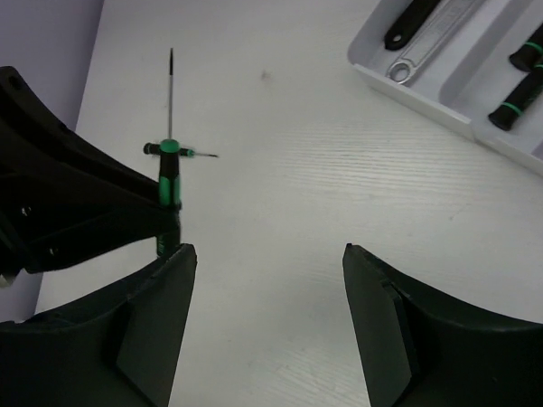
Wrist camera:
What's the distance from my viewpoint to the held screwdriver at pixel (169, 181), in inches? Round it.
8 inches.
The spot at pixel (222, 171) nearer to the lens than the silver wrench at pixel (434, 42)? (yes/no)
No.
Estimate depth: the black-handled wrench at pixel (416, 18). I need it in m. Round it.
0.33 metres.
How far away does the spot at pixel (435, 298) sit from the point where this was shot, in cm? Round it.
9 centimetres.
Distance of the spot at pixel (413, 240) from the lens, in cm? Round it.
30 centimetres.
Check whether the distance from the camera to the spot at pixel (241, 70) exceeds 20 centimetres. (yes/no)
Yes.
